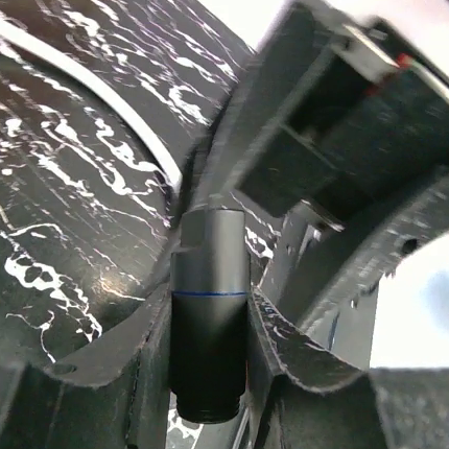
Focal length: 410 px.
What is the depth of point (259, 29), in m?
0.727
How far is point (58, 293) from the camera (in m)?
0.320
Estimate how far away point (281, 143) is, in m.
0.182
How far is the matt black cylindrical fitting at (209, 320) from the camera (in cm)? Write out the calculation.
Real span ≈ 6.2 cm
Endpoints: (208, 423), (211, 209)
Apparent span = sqrt((211 - 208)^2 + (423 - 209)^2) = 214 px
Distance = focal length * real span / apparent span = 410 * 6.2 / 214 = 11.9 cm
